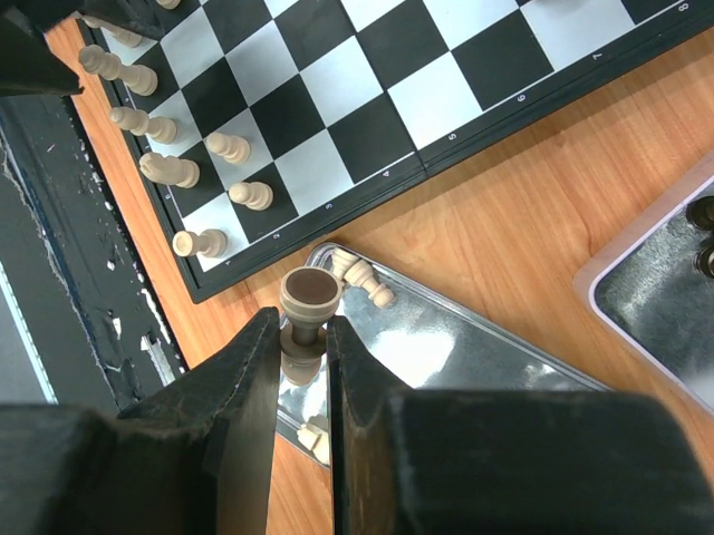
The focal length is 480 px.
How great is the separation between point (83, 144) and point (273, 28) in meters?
0.176

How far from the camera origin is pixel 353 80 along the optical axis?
253 mm

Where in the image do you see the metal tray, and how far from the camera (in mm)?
(479, 357), 260 mm

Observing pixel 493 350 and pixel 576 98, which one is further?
pixel 493 350

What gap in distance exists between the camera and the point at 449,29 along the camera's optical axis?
0.238 m

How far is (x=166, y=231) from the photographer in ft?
0.951

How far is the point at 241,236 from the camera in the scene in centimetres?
27.6

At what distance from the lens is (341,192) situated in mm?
257

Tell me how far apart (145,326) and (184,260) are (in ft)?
0.240

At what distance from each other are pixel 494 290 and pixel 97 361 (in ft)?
0.912

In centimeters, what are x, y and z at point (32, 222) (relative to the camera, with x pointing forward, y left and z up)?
(34.9, 25.0, 3.5)

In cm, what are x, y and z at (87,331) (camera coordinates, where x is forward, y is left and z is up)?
(33.8, 19.9, -4.7)

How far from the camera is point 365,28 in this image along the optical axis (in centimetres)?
25.0

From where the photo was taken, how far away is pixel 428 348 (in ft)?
0.878

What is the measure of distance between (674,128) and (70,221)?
0.379 metres

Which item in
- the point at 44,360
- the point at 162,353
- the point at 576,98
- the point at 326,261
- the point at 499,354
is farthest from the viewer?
the point at 44,360

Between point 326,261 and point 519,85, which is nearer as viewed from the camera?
point 519,85

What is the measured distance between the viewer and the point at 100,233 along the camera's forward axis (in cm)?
33.4
